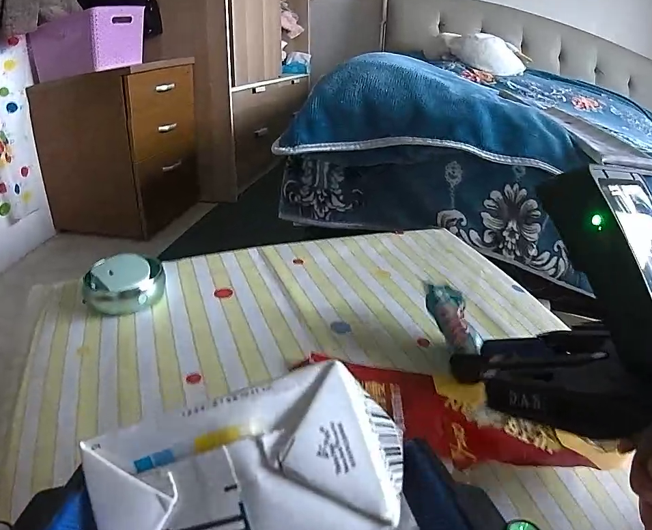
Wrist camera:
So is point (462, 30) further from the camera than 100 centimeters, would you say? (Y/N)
Y
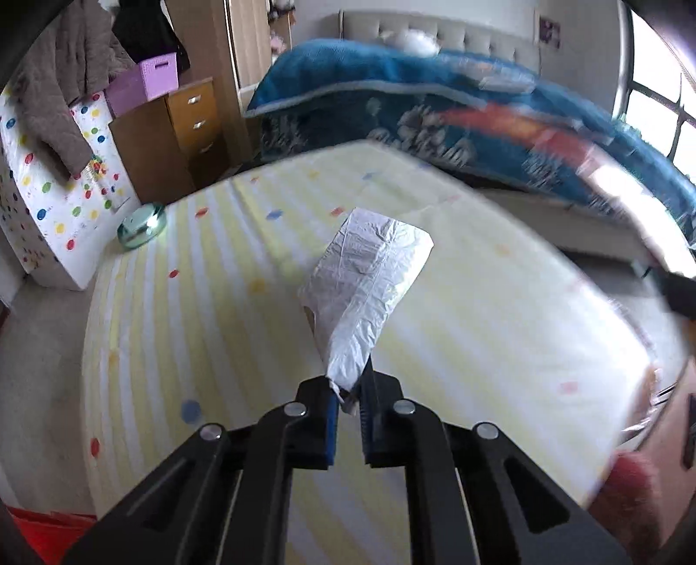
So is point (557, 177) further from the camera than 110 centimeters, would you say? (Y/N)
N
